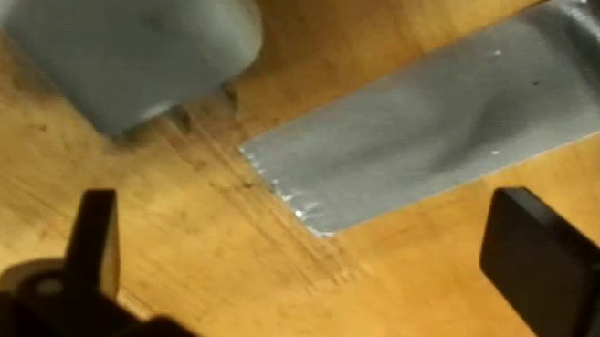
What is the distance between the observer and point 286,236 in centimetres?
20.9

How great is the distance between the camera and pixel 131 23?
0.121 m

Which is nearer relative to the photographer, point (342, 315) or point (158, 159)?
point (158, 159)

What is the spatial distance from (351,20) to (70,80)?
0.065m

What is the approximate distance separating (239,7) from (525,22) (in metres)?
0.071

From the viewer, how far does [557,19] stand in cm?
16.3

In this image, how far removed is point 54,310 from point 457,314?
174mm

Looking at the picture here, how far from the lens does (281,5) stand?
0.501ft

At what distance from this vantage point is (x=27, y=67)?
0.515ft

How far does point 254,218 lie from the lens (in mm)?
203

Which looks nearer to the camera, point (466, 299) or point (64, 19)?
point (64, 19)

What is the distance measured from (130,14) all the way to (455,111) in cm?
9.2

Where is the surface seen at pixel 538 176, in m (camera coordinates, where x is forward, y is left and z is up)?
(0.200, -0.065, -0.002)

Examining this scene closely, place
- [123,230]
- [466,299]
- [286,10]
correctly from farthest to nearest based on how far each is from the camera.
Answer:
[466,299] > [123,230] > [286,10]

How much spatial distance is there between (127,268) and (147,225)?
24 millimetres

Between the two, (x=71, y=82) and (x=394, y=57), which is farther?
(x=394, y=57)

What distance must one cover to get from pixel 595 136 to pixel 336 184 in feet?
0.222

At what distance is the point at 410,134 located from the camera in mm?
183

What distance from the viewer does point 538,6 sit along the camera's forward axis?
0.160 metres

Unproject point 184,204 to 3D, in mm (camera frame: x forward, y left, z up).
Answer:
(196, 34, -11)

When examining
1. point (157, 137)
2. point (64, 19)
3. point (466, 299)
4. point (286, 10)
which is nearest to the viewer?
point (64, 19)

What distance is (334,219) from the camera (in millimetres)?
205

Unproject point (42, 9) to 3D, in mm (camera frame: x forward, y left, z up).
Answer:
(117, 47, 29)
